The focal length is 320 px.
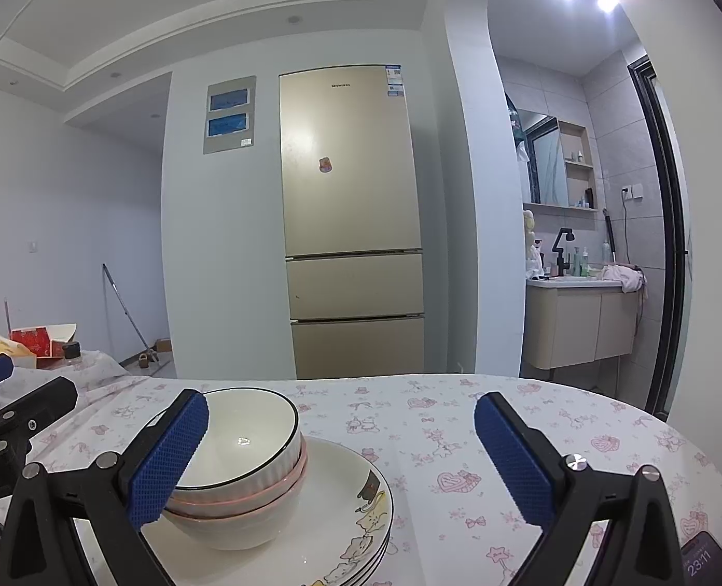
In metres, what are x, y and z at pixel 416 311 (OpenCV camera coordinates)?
(0.212, 0.071, 1.209)

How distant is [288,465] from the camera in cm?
15.4

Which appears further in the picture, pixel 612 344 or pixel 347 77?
pixel 612 344

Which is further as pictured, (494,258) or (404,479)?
(494,258)

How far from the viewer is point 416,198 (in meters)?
1.165

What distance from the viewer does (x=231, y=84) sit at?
1.557 metres

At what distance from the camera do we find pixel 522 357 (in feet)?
4.741

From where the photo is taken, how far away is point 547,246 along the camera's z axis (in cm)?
164.4

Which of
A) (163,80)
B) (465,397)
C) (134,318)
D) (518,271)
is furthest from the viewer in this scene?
(134,318)

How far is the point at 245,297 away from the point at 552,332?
5.319 feet

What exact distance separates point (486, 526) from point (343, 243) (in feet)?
3.497

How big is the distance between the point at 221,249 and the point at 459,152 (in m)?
1.370

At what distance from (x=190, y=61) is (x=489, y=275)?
2.287 metres

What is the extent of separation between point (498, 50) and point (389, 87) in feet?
3.833

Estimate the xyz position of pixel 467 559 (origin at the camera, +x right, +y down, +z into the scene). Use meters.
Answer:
(0.084, 0.196, 0.165)

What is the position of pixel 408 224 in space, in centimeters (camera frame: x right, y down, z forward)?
(18.0, -25.8, 117.4)

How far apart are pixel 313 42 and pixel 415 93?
734 millimetres

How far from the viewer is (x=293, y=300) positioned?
120.2 cm

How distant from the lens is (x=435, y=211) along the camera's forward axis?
1684mm

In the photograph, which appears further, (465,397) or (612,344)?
(612,344)

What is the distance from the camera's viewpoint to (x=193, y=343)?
5.751 feet

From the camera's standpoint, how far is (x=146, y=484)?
5.7 centimetres

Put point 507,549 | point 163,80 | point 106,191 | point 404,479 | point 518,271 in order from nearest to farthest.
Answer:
1. point 507,549
2. point 404,479
3. point 518,271
4. point 163,80
5. point 106,191
